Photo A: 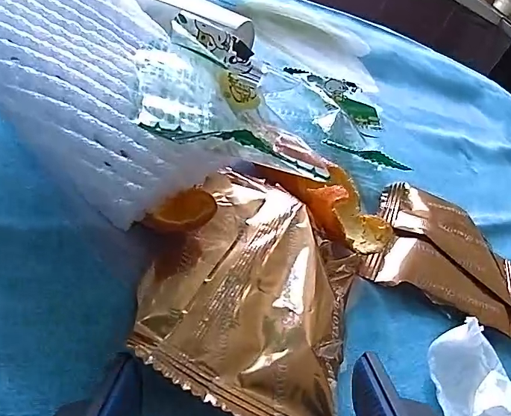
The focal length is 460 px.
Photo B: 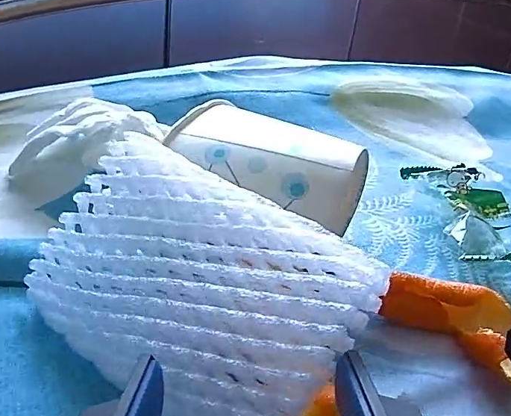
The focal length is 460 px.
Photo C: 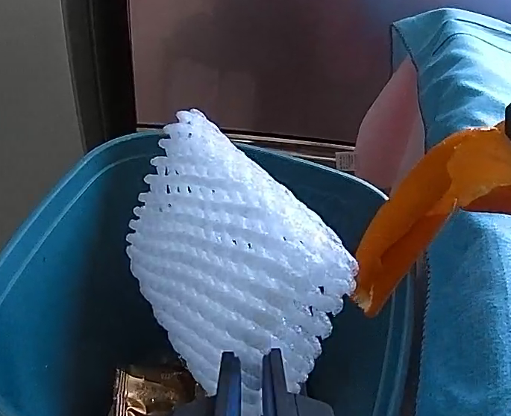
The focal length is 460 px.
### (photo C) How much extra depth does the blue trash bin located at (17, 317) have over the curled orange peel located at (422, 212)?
71 mm

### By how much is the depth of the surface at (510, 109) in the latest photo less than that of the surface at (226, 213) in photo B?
28 mm

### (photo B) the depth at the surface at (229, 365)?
120 mm

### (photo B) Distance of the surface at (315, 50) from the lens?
709 mm

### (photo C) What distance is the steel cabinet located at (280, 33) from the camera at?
565 mm

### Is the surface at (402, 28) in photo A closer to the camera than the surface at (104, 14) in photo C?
no

